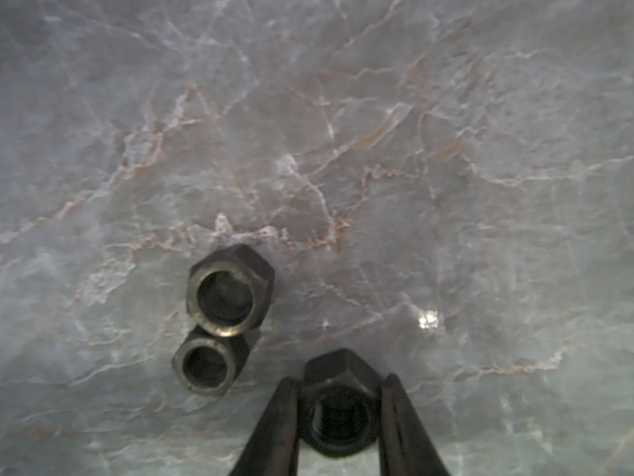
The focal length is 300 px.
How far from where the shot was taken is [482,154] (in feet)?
0.26

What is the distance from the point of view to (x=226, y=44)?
78mm

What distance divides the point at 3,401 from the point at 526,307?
0.17 meters

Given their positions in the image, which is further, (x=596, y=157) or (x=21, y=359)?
(x=21, y=359)

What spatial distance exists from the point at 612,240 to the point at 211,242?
0.12m

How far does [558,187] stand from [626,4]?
0.149 ft

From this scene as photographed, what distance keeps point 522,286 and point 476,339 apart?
0.02 m

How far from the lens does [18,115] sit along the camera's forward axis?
0.08 m

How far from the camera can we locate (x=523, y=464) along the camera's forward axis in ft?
0.33

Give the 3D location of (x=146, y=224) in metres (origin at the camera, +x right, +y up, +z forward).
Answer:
(-0.049, 0.004, 0.089)

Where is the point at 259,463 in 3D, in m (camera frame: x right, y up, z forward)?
(-0.012, -0.045, 0.067)

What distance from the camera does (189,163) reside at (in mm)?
85

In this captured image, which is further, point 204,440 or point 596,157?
point 204,440

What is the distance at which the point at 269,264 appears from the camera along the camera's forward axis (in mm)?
89

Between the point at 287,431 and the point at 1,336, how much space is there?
9.3cm

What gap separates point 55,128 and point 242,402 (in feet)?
0.30

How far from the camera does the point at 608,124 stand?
0.254ft

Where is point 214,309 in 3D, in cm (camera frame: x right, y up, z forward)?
(-2.8, -1.8, 8.4)

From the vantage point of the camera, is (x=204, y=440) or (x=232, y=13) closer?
(x=232, y=13)

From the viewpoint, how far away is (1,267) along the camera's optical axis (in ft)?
0.31

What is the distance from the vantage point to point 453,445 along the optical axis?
100mm
